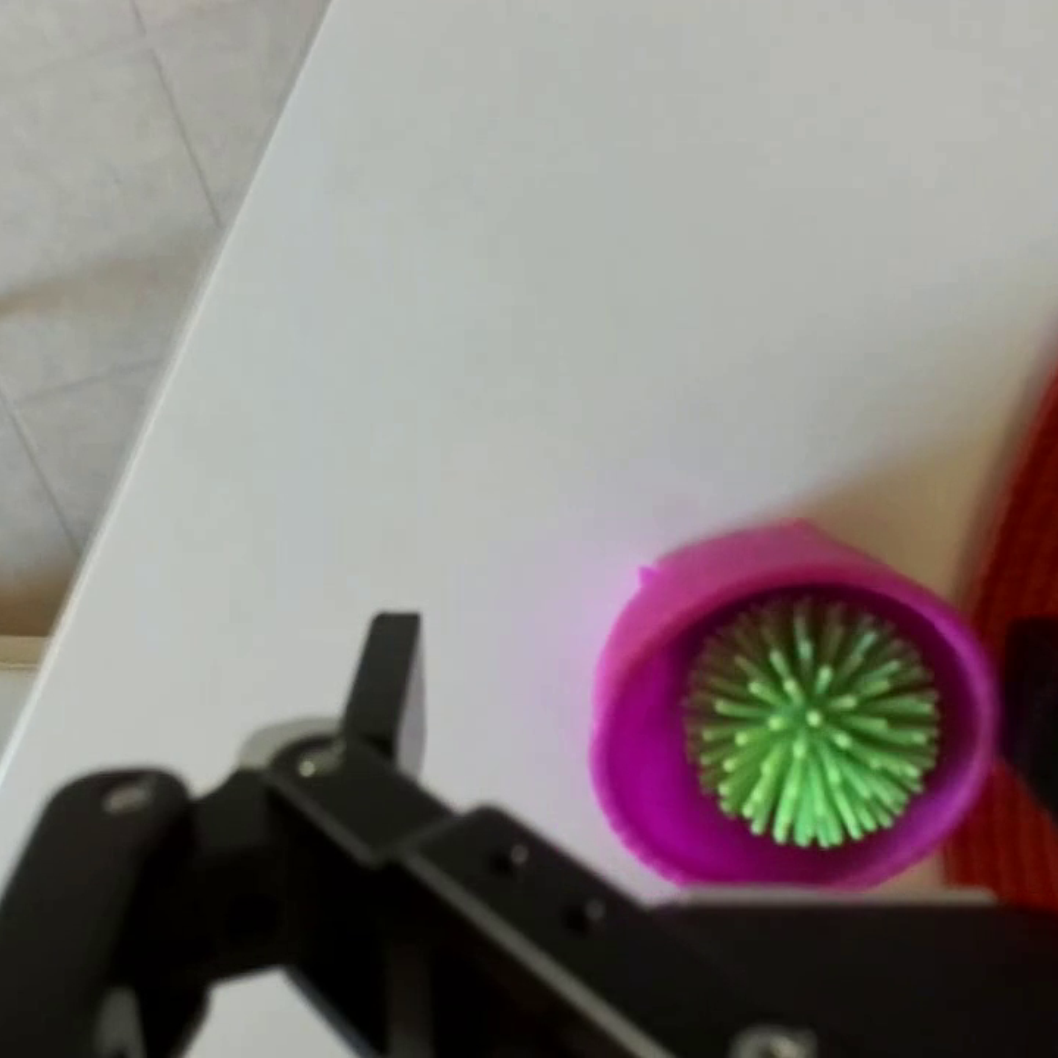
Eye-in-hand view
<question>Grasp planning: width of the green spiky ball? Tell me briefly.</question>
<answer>Around 3.6 centimetres across.</answer>
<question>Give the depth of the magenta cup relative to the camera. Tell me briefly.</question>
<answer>Approximately 15.6 centimetres.</answer>
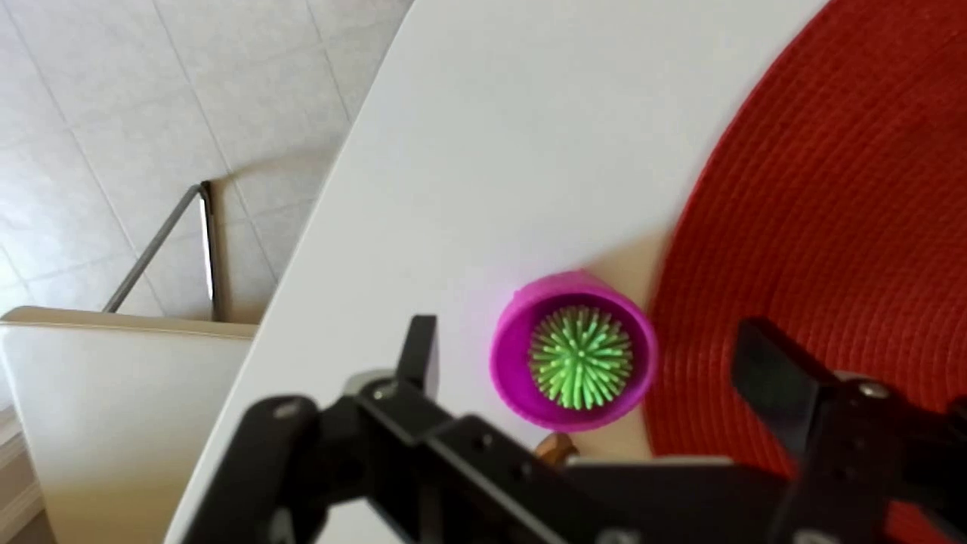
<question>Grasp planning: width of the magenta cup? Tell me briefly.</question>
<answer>Around 5.9 centimetres across.</answer>
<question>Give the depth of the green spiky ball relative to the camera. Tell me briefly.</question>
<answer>Approximately 19.4 centimetres.</answer>
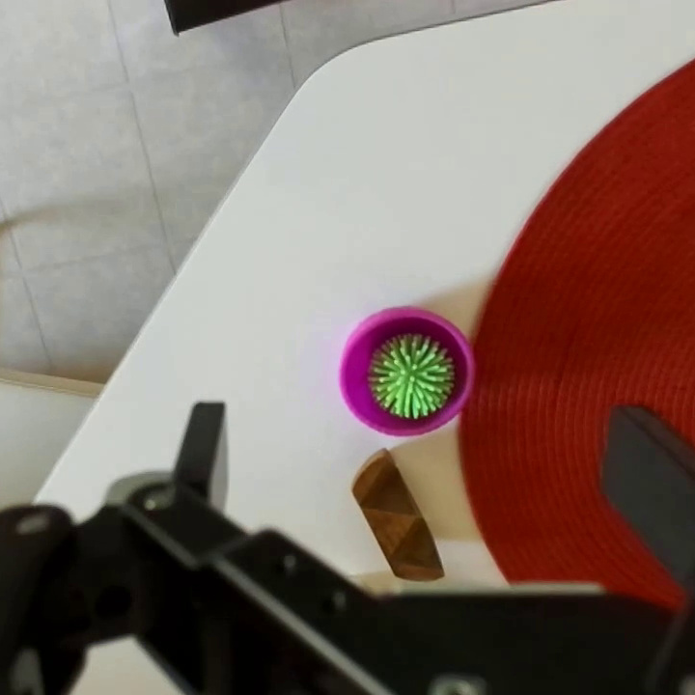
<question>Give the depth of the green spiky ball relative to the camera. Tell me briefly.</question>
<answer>Approximately 31.0 centimetres.</answer>
